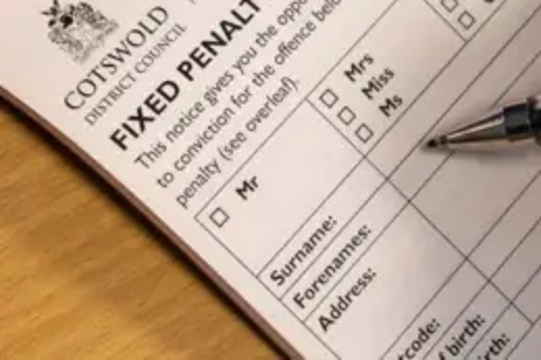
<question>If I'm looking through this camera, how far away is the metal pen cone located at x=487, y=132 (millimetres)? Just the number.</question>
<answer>364</answer>
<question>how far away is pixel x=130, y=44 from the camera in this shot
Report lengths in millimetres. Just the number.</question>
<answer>360</answer>
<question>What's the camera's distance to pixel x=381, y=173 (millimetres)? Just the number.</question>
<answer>365</answer>
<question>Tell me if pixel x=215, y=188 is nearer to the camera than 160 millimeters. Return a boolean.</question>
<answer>False</answer>
